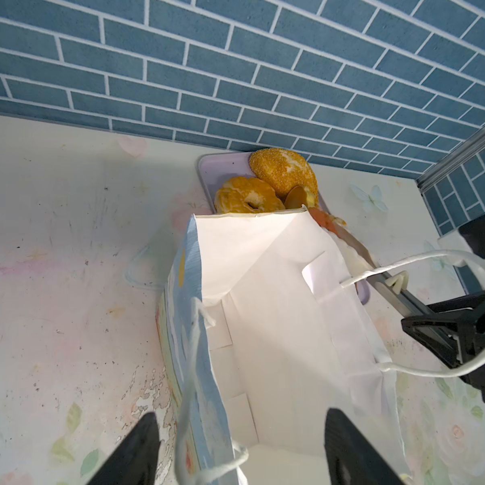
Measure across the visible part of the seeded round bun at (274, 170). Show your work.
Actual size ≈ 15.0 cm
Edge pixels: (249, 163), (317, 183)
Size in the image = sqrt((317 - 249)^2 + (183 - 163)^2) = 71 px
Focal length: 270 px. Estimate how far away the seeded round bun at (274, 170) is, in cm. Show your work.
Depth = focal length * actual size / size in the image = 270 * 15.0 / 71 = 57.0 cm
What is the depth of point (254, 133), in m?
0.592
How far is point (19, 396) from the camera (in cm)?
32.8
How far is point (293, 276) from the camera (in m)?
0.259
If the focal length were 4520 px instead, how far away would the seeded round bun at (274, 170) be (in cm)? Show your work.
Depth = focal length * actual size / size in the image = 4520 * 15.0 / 71 = 954.9 cm
